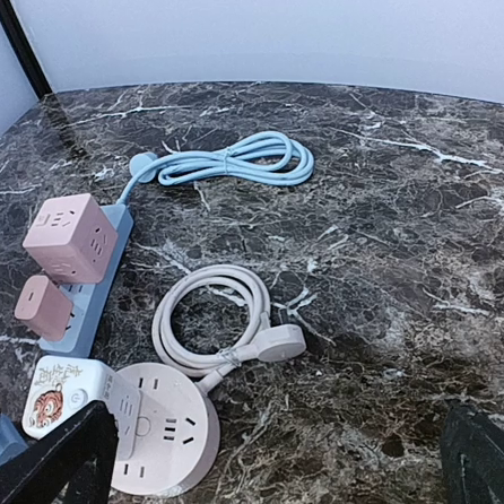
- In a sideways sweep starting at the far left edge of the camera view, does the gripper line up with the pink cube near <69, 236> before or after its current spot?
- before
- To keep clear of the blue power strip, which way should the gripper head, right or left, from the camera's view?
- right
